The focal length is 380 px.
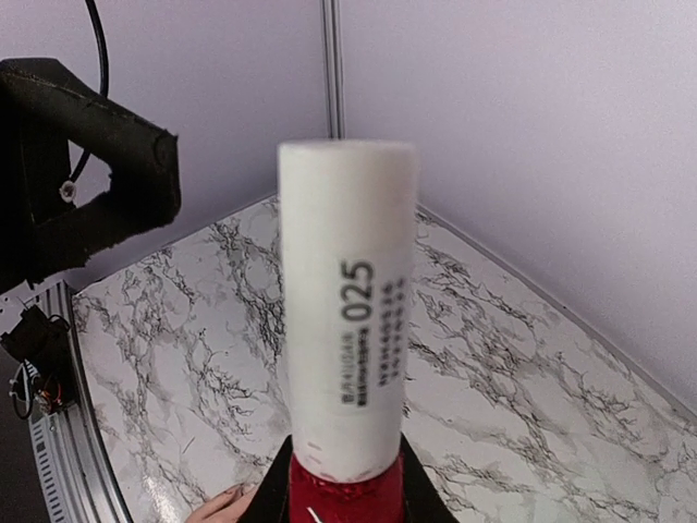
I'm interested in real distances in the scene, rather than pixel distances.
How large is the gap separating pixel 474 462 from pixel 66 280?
826mm

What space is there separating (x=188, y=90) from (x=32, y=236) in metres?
0.681

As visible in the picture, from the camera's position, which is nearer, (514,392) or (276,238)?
(514,392)

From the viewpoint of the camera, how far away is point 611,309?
0.505 metres

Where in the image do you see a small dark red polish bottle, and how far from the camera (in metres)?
[343,496], 0.048 metres

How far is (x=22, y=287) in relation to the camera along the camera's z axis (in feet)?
2.002

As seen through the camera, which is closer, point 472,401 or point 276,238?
point 472,401

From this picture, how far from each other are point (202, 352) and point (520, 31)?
2.239 feet

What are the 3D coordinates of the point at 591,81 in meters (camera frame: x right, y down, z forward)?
(0.342, -0.239, 0.390)

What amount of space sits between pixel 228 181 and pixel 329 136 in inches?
11.46

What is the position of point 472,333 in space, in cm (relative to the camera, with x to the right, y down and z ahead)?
(20.3, 11.5, 54.4)

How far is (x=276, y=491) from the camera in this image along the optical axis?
0.067 m

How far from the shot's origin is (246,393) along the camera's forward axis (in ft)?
1.601

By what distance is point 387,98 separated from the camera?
74.5 cm

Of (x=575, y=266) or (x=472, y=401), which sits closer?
(x=472, y=401)

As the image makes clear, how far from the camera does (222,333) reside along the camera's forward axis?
0.564m

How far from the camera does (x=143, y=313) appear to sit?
1.966 feet

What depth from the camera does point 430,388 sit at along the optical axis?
483mm
